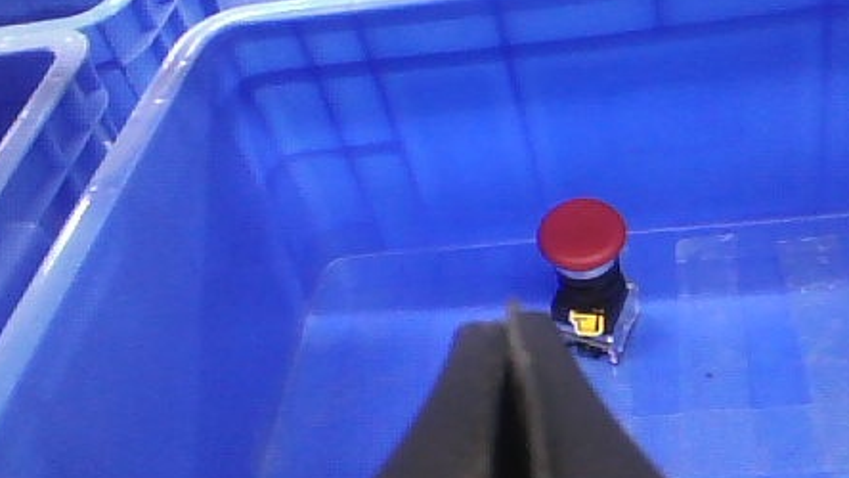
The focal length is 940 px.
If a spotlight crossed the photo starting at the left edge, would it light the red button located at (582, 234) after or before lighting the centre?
after
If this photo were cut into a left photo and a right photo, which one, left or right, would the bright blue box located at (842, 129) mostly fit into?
right
